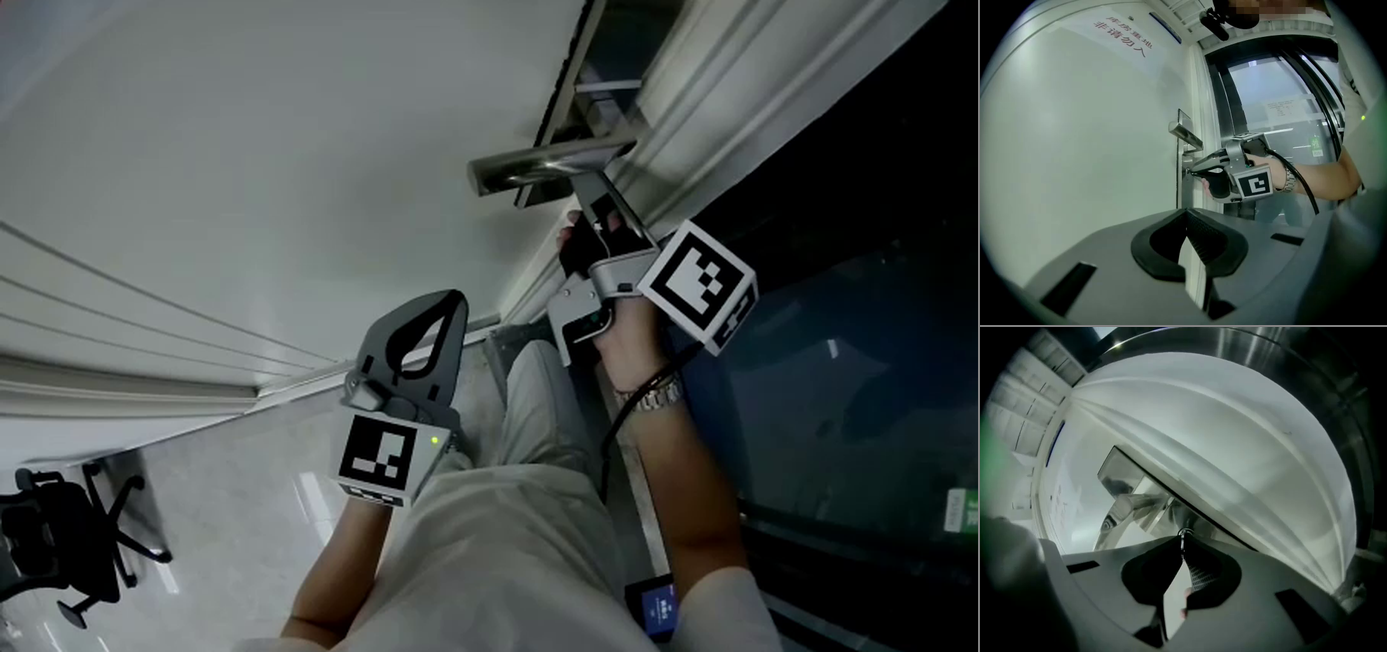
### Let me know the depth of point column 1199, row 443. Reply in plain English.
I'd estimate 9.8 centimeters.

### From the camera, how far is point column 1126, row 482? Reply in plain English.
I'd estimate 13.7 centimeters.

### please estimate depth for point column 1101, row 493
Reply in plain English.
Estimated at 15.3 centimeters.

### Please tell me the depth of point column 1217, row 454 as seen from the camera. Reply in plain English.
Approximately 9.5 centimeters.

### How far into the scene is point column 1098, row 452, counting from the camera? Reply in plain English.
Approximately 15.8 centimeters.

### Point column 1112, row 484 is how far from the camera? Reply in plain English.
It's about 14.2 centimeters away.

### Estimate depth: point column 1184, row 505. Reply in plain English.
Its depth is about 12.3 centimeters.

